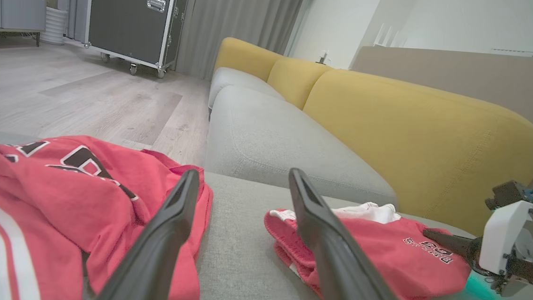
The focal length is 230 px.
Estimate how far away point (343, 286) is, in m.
0.06
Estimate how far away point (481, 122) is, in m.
0.60
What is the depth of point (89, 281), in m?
0.16
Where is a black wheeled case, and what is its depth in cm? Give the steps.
Position in the image: (133, 20)
Edges: (89, 23), (170, 28)
Apparent size = sqrt((170 - 89)**2 + (28 - 23)**2) = 81 px
True size ~ 73.0 cm
Distance from the camera = focal length * true size / apparent size = 230 * 73.0 / 81 = 207.3 cm
